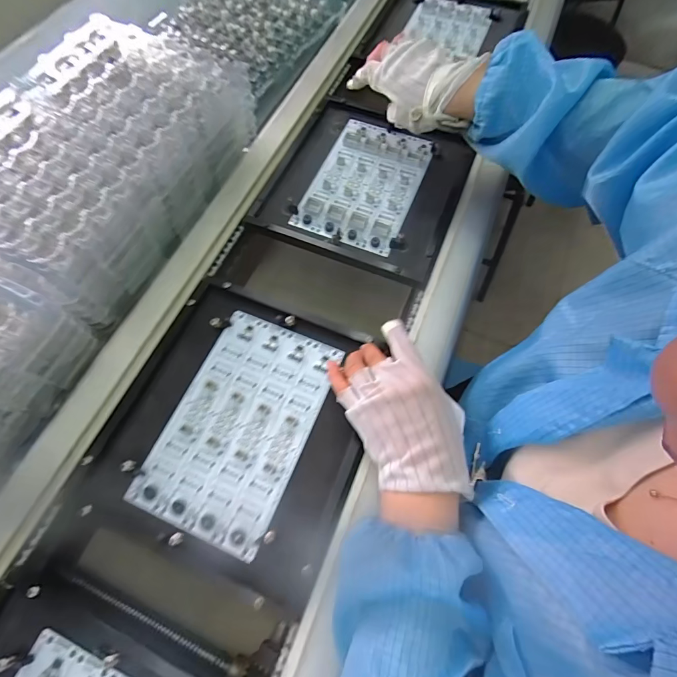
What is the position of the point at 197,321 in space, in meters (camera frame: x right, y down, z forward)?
(-0.154, -0.018, 0.409)

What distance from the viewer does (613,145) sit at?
36.9 cm

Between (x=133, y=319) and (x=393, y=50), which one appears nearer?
(x=133, y=319)

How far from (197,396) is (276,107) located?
17.78 inches

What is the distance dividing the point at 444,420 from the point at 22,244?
0.403 m

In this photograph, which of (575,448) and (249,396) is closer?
(575,448)

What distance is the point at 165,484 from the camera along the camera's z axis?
344 millimetres

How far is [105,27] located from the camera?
17.85 inches

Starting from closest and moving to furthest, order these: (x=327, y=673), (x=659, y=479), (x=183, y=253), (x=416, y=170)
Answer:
(x=659, y=479)
(x=327, y=673)
(x=183, y=253)
(x=416, y=170)

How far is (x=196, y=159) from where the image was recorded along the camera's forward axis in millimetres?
426

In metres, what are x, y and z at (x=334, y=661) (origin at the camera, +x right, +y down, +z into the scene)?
(-0.004, 0.249, 0.290)

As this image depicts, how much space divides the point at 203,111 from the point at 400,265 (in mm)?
282

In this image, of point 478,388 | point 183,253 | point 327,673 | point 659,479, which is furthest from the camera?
point 183,253

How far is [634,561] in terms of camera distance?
0.599ft

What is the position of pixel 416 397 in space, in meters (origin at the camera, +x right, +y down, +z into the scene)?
(0.061, 0.047, 0.302)

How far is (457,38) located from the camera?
0.671 m

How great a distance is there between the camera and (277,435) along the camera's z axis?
365 millimetres

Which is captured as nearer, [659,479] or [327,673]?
[659,479]

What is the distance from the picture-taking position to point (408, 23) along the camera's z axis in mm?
705

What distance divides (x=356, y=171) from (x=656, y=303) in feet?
1.242

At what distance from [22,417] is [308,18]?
72.1 cm

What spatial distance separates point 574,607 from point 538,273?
1463 millimetres

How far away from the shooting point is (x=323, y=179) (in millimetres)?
507
